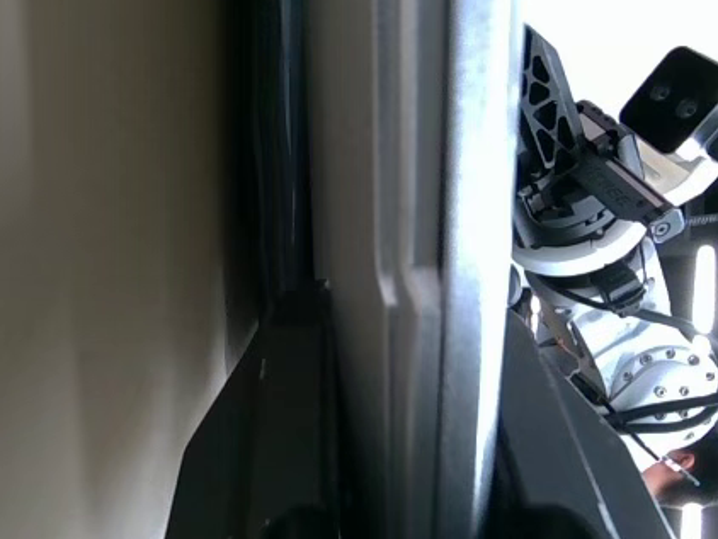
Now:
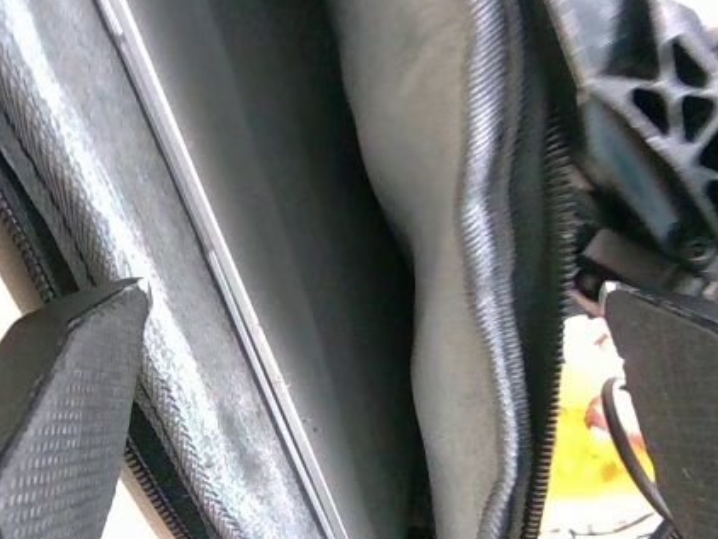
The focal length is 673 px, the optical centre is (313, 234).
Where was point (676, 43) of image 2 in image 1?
moved
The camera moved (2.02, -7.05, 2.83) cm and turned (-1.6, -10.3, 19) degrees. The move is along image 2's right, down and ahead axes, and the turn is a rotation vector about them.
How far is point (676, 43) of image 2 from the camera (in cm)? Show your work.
Match in image 1: it moved, so can't triangulate
Depth ≈ 10.3 cm
